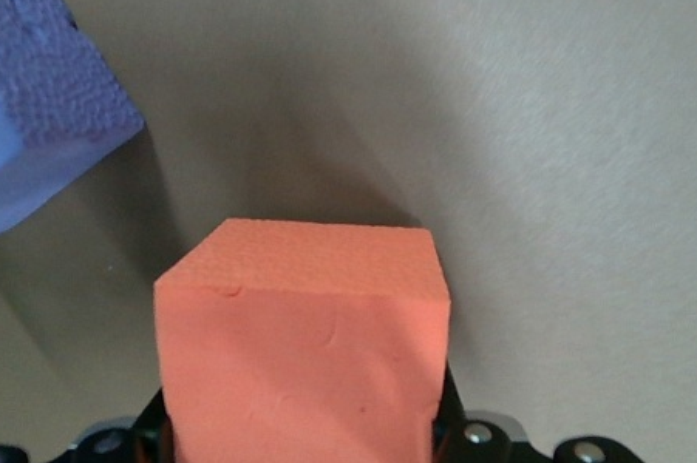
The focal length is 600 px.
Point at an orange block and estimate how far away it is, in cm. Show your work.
Location: (303, 334)
Edge pixels: (161, 373), (442, 373)
Span in pixels = 442 − 161 = 281 px
True span ≈ 5.7 cm
Distance = focal length × true span ÷ span in pixels = 600 × 5.7 ÷ 281 = 12.2 cm
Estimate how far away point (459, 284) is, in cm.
17.7
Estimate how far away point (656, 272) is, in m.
0.171
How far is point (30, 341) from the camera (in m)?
0.195
